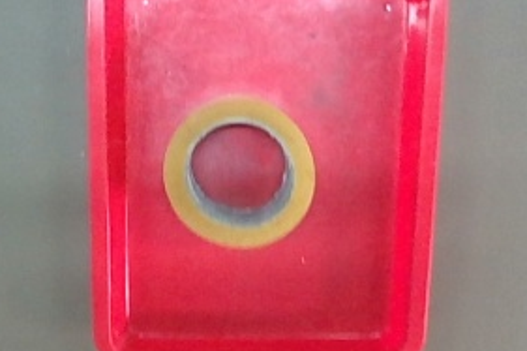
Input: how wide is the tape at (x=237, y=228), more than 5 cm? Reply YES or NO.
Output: YES.
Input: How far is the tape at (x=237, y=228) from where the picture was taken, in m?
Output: About 0.54 m.
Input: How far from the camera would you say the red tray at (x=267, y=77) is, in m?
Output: About 0.57 m.
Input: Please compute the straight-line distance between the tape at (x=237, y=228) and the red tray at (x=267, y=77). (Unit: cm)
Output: About 12 cm.
